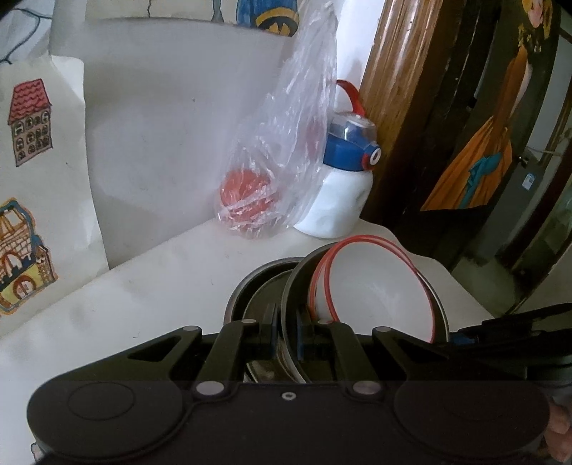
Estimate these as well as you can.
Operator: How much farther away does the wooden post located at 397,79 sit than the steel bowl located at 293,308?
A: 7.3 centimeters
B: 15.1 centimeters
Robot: B
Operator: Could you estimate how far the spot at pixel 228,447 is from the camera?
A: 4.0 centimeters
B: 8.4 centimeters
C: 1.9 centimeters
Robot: A
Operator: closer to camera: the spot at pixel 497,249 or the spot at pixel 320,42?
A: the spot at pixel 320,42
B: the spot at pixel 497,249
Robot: A
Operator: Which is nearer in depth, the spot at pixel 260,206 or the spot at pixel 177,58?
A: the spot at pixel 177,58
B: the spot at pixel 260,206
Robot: A
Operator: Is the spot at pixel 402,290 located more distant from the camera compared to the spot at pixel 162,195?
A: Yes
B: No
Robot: B
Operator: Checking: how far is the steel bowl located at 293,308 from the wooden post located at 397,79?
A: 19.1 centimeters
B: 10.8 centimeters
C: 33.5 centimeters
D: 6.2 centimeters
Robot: C
